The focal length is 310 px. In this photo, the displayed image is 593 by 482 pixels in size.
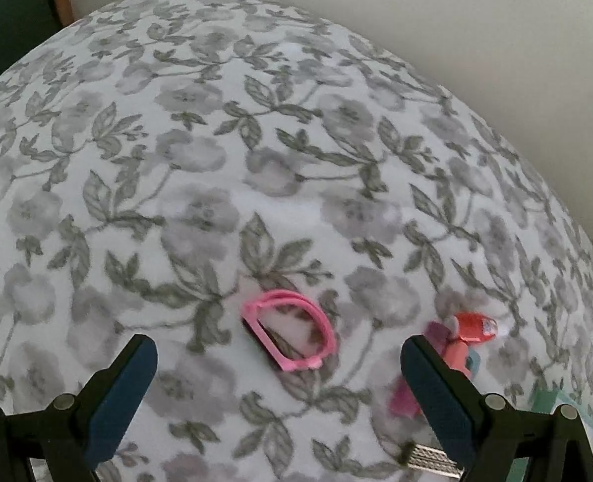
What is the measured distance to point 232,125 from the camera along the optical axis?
279 mm

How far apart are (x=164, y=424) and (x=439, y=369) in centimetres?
18.5

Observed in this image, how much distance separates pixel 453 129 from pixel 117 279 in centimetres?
41.1

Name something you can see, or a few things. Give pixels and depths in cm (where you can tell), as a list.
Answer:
- pink band (289, 331)
- flowered table (189, 150): 25.9 cm
- red tube (471, 327): 22.3 cm
- patterned strip (429, 457): 17.9 cm

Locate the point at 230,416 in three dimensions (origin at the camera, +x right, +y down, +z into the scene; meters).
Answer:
(-0.044, 0.122, 0.184)

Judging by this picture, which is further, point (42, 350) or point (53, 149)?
point (53, 149)

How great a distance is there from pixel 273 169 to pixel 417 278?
0.522ft

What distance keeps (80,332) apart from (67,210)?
11.1 centimetres

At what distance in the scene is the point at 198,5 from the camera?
1.237 ft

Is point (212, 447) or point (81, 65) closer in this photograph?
point (212, 447)

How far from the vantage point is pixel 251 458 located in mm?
174

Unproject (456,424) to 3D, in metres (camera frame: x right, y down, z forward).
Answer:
(0.047, 0.051, 0.067)

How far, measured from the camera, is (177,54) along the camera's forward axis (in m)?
0.315

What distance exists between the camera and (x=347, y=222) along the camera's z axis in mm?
255

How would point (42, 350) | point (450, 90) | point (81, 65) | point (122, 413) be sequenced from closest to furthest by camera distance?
point (122, 413) → point (42, 350) → point (81, 65) → point (450, 90)

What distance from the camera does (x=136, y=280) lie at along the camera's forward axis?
207 millimetres

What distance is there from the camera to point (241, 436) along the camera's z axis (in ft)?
0.588

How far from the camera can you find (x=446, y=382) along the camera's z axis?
79mm
